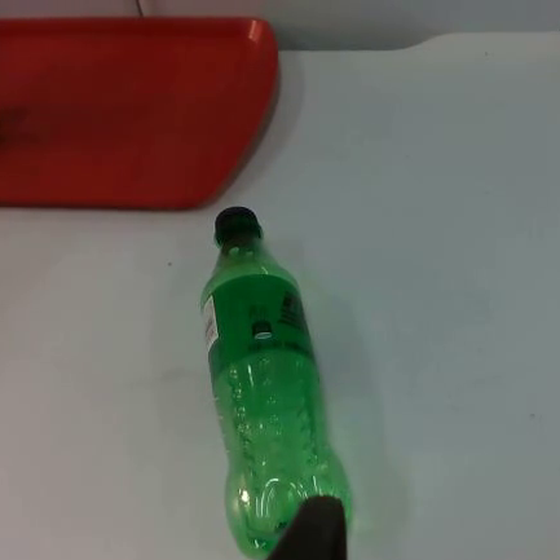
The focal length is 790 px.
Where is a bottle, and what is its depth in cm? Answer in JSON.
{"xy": [285, 464], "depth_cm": 36.9}
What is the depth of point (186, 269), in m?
0.555
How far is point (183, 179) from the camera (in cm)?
61.5
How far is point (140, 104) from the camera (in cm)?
68.3
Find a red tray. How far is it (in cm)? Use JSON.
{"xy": [136, 113], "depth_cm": 67.5}
